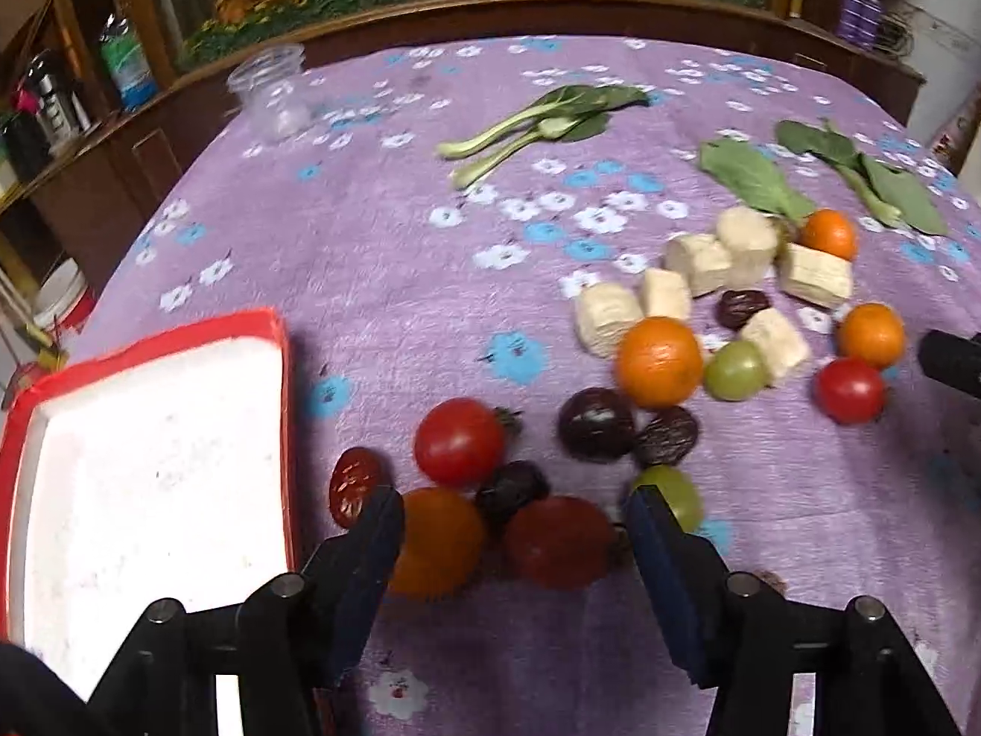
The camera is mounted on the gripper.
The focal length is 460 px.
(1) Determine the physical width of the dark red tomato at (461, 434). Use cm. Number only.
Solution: 3.0
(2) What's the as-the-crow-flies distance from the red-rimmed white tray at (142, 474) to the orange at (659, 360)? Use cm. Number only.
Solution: 23.3
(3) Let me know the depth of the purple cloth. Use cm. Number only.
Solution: 11.7
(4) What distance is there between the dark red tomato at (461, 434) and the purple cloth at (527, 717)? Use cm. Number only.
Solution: 9.8
